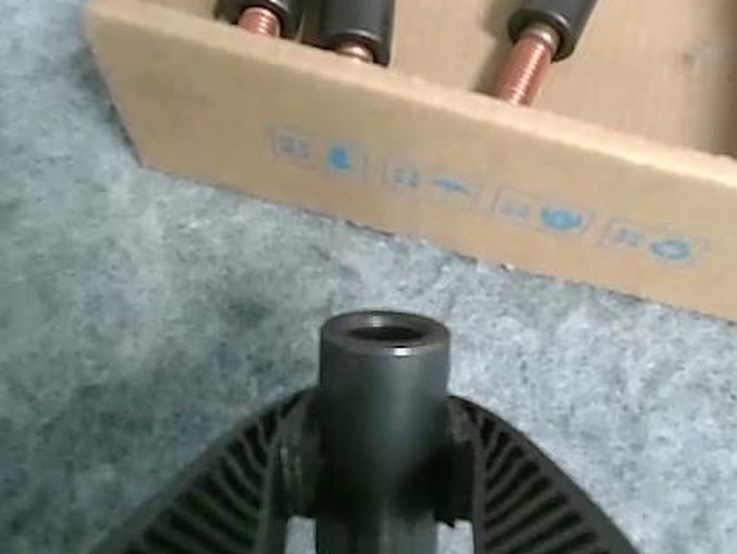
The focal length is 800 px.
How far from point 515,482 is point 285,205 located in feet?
0.307

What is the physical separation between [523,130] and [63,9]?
127 mm

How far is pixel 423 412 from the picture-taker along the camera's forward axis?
0.378 feet

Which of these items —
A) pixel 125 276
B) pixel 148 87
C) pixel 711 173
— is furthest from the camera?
pixel 125 276

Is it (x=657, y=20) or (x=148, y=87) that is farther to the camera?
(x=657, y=20)

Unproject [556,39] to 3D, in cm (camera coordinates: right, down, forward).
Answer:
(4.5, -5.7, 18.9)

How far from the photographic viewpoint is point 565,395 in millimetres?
165

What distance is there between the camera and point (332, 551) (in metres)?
0.119

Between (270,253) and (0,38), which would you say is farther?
(0,38)

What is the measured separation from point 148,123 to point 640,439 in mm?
118

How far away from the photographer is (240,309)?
169 mm

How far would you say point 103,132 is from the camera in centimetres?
18.6

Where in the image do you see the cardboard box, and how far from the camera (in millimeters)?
(508, 192), 149 millimeters

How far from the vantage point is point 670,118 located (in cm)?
19.5

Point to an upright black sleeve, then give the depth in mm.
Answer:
(386, 371), 112 mm

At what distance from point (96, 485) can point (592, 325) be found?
0.342 ft

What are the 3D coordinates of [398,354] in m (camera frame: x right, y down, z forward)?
(0.004, 0.011, 0.112)

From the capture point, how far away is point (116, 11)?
0.137 m

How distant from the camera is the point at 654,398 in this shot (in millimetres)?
165
